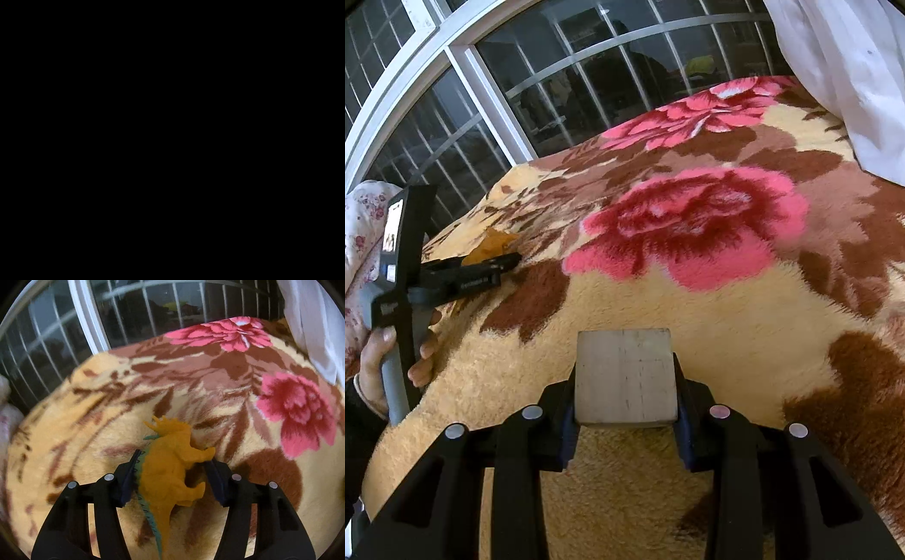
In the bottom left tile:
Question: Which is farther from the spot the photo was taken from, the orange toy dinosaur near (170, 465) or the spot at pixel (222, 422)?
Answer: Comparing the spot at pixel (222, 422) and the orange toy dinosaur near (170, 465), the more distant object is the spot at pixel (222, 422).

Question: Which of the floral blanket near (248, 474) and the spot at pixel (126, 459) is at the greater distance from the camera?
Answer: In this photo, of the floral blanket near (248, 474) and the spot at pixel (126, 459), the more distant one is the spot at pixel (126, 459).

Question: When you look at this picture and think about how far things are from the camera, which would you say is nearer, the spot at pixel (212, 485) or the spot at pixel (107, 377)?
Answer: Between the spot at pixel (212, 485) and the spot at pixel (107, 377), the one more in the foreground is the spot at pixel (212, 485).

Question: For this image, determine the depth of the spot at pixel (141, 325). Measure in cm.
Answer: The camera depth at the spot at pixel (141, 325) is 38.2 cm.

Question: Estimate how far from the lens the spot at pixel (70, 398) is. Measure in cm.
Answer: Looking through the camera, the spot at pixel (70, 398) is about 22.4 cm away.

